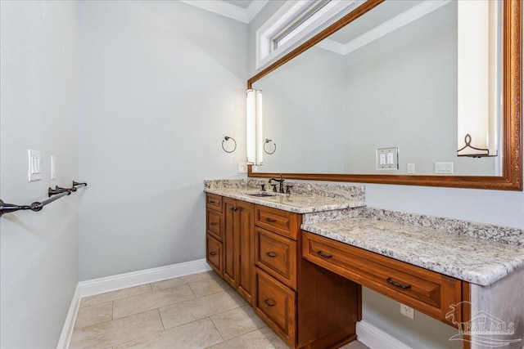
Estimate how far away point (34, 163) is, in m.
1.00
